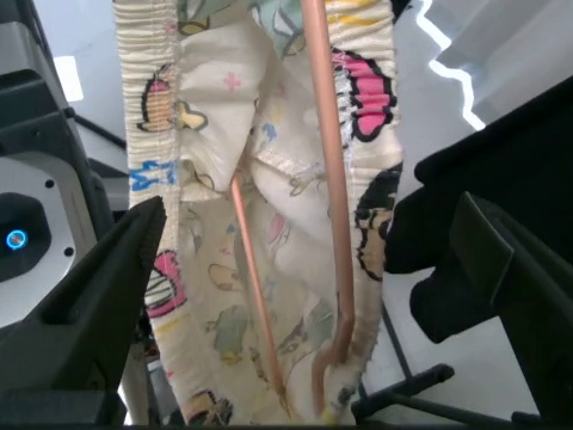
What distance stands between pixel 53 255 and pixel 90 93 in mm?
880

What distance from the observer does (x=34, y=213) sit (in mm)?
318

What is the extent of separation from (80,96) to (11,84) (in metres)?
0.794

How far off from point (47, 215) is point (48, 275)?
0.162 feet

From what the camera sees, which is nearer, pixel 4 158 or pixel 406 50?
pixel 4 158

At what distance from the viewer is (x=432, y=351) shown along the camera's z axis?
1107mm

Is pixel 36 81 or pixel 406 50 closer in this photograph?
pixel 36 81

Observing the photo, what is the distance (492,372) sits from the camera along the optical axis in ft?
3.733

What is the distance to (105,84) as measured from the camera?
104.6 centimetres

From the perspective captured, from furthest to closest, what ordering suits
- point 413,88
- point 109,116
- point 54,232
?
point 413,88 > point 109,116 > point 54,232

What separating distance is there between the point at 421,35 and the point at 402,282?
0.884m

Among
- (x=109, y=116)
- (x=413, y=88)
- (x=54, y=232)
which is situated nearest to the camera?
(x=54, y=232)

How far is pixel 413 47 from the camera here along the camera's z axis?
1.365m

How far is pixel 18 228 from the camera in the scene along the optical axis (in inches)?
12.63

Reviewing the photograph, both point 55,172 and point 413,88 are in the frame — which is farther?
point 413,88

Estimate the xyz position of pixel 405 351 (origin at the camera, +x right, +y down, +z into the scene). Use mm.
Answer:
(336, 386, 1085)

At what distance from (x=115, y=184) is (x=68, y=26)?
590 mm

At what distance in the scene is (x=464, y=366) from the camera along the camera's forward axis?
44.14 inches

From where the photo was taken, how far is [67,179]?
0.324m

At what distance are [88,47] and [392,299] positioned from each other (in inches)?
44.24

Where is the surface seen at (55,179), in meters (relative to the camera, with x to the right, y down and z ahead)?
(-0.194, -0.030, 0.317)

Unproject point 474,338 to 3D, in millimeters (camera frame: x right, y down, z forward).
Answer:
(565, 371, 1151)

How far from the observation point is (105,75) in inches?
41.35
